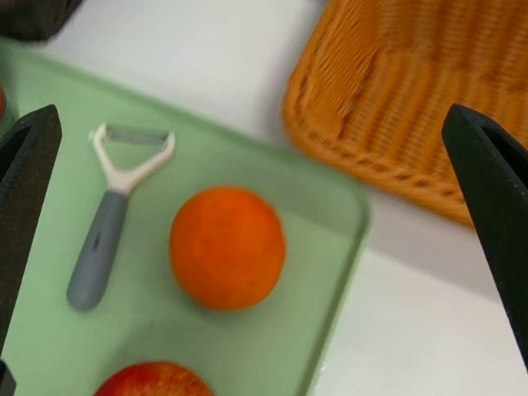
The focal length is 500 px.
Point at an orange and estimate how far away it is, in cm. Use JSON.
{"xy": [228, 237], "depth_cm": 28.2}
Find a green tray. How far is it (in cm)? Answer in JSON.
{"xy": [252, 349], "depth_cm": 31.9}
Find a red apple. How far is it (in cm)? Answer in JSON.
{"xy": [160, 384], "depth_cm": 25.2}
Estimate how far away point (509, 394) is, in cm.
30.0
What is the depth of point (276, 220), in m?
0.297
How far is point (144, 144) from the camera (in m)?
0.396
